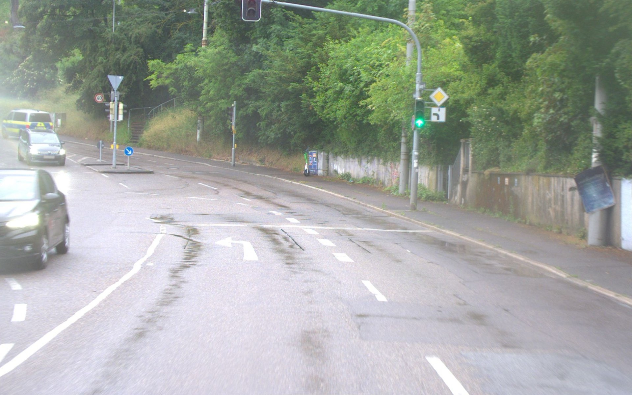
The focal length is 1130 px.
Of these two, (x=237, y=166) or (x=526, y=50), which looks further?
(x=237, y=166)

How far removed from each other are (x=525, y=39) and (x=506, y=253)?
27.3 ft

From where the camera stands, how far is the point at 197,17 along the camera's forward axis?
244 ft

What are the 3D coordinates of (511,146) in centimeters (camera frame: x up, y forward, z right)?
(128, 3122, 546)

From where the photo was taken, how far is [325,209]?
1404 inches

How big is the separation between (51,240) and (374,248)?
800 centimetres

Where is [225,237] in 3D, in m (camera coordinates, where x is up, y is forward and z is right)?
(-0.95, 24.26, -1.90)

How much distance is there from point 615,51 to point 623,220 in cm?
327

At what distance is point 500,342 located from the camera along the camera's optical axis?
446 inches

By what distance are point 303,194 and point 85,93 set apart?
3976cm

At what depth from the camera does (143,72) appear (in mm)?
74636

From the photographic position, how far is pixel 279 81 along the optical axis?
4877 cm

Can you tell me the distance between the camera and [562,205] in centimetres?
2610

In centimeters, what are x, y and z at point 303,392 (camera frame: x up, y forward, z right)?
(-142, 812, -8)

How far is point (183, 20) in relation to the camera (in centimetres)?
7576

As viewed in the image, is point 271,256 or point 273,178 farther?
point 273,178

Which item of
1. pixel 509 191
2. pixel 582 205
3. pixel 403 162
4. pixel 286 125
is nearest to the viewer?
pixel 582 205

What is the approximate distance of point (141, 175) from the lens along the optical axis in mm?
51394

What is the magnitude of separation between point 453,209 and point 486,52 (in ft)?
16.8

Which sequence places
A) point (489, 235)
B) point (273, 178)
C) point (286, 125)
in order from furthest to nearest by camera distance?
point (286, 125), point (273, 178), point (489, 235)

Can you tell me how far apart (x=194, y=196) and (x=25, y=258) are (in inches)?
933

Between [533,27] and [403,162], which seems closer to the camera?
[533,27]

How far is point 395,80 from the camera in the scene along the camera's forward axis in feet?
140
